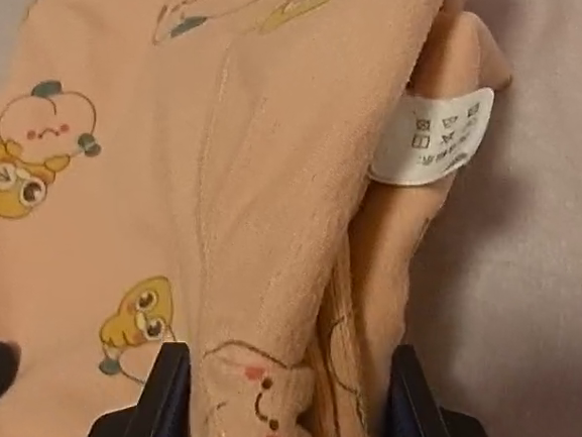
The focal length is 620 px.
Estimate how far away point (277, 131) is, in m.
0.11
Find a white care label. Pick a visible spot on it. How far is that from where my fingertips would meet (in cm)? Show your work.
Where the fingertips would meet: at (300, 378), depth ≈ 12.9 cm
White care label: at (430, 135), depth ≈ 11.0 cm
Forward = object depth - fingertip depth = 11.0 - 12.9 = -1.9 cm
Right of the fingertips ≈ 2.3 cm
Down from the fingertips ≈ -4.9 cm
Straight-line distance = sqrt(forward^2 + right^2 + down^2) = sqrt((-1.9)^2 + 2.3^2 + (-4.9)^2) = 5.7 cm
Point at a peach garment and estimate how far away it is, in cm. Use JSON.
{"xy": [184, 130], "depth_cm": 15.0}
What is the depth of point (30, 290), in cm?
16.6
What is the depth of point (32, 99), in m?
0.20
